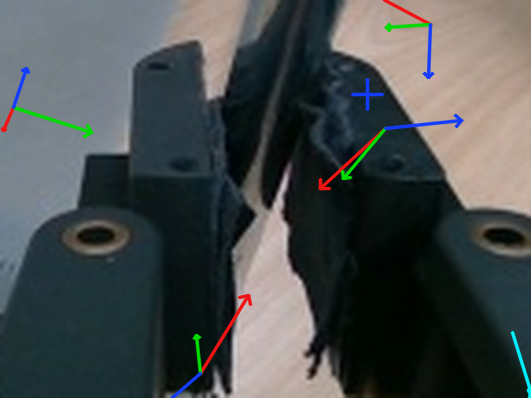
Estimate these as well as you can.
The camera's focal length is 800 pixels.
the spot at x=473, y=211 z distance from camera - 3.2 in
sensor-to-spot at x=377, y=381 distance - 3.6 in
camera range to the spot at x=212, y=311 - 3.3 in
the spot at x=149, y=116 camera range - 3.6 in
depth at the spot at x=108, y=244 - 2.9 in
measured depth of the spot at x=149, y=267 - 2.8 in
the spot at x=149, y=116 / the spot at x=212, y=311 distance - 0.9 in
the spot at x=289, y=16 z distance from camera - 3.5 in
